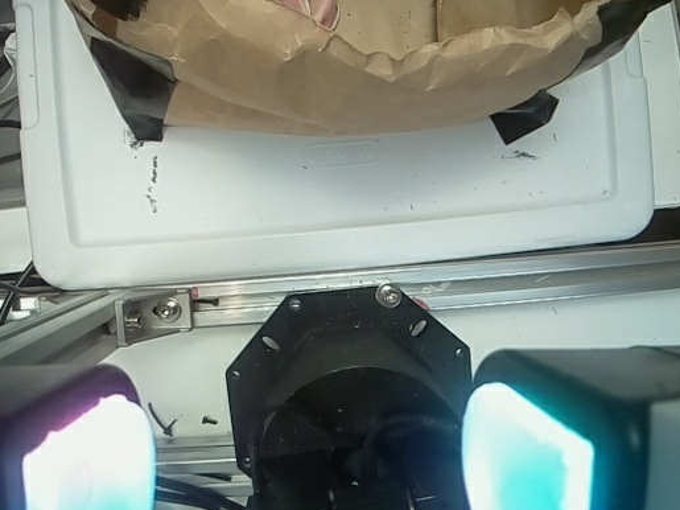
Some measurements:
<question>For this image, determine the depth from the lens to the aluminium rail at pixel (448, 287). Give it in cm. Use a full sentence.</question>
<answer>Relative to the camera, the aluminium rail at pixel (448, 287) sits at a depth of 29.5 cm.</answer>
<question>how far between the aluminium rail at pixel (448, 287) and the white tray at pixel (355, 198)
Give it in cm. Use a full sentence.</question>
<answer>Measured point to point, the aluminium rail at pixel (448, 287) and the white tray at pixel (355, 198) are 8.4 cm apart.</answer>
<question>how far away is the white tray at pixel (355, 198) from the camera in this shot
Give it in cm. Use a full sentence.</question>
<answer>The camera is separated from the white tray at pixel (355, 198) by 28.4 cm.</answer>
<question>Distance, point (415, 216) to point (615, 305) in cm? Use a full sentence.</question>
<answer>Taking depth into account, point (415, 216) and point (615, 305) are 15.5 cm apart.</answer>
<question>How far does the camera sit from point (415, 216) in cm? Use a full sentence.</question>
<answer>Point (415, 216) is at a depth of 28.8 cm.</answer>
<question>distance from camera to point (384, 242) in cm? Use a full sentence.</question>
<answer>The distance from the camera to point (384, 242) is 28.7 cm.</answer>
